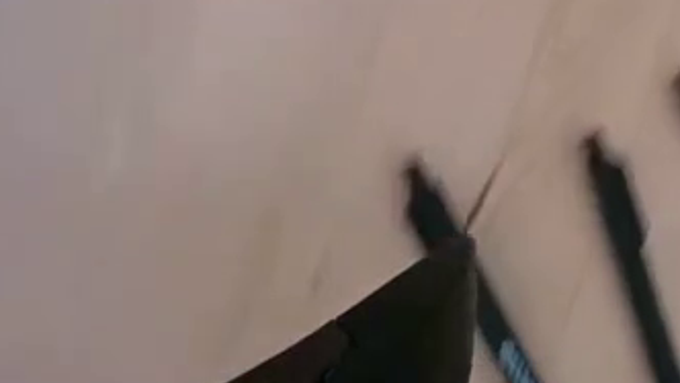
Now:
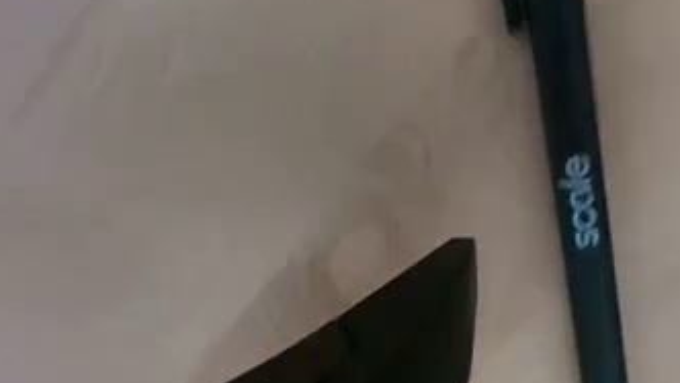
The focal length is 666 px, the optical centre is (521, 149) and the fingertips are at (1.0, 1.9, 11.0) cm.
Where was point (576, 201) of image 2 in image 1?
[510, 375]
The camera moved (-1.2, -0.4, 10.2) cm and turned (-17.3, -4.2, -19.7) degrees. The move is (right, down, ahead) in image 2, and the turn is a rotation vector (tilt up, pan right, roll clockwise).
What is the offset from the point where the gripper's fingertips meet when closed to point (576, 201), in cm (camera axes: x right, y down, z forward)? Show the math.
Same point in image 1: (510, 375)
Lens distortion: small
Corrected for the turn = (510, 375) rotated by (17.3, 4.2, 19.7) degrees = (519, 162)
Disparity in x = 519 - 576 = -57 px
Pixels from centre = 519 - 521 = -2 px
Depth = (focal length · move right - pixels from centre · move ahead) / disparity = (666 · (-1.2) - (-2) · 10.2) / (-57) = (-799.2 - (-20.4)) / (-57) = -778.8 / (-57) = 13.7 cm
Right of the camera = (x - centre x) · depth / focal length = (576 - 521) · 13.7 / 666 = 1.1 cm
Down from the camera = (y - centre y) · depth / focal length = (201 - 149) · 13.7 / 666 = 1.1 cm
Offset = (right, down, depth) - fingertips = (1.1, 1.1, 13.7) - (1.0, 1.9, 11.0) = (0.1, -0.8, 2.7) cm
Is that point where the fingertips would close? no
